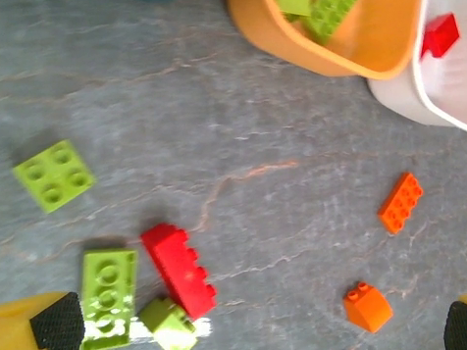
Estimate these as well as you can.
> Suppose two copies of the orange tub @ (x=372, y=44) slid sideways at the same speed in opposite directions. Which way, right or left, is the one that exits the photo last going?
left
> If I poke the glossy orange brick @ (x=395, y=211) on its left side, will it slide toward the centre of the photo?
no
